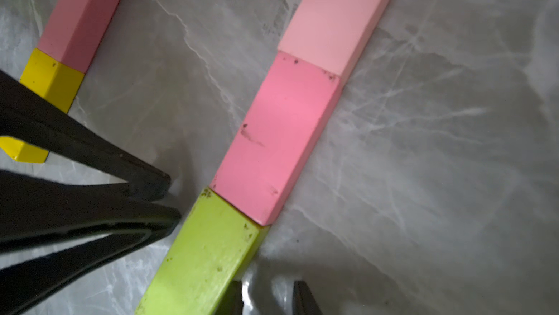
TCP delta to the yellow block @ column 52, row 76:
5.0 inches to the left, then 2.5 inches up, then 3.2 inches forward.
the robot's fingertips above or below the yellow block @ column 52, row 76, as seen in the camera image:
Below.
